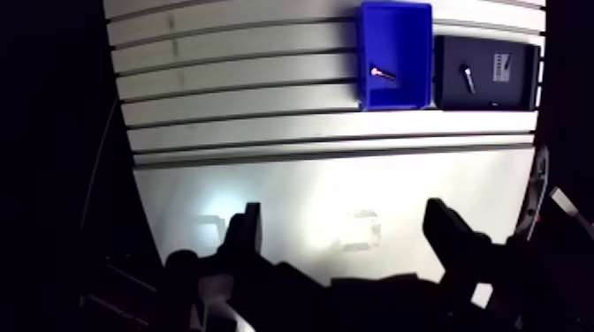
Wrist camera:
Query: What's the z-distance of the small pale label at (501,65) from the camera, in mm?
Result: 491mm
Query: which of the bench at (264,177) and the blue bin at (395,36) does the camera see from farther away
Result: the bench
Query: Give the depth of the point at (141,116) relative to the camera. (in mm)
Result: 563mm
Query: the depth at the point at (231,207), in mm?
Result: 623mm
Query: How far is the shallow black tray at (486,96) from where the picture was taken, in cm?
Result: 51.7cm
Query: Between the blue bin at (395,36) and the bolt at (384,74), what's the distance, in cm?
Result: 6.6cm
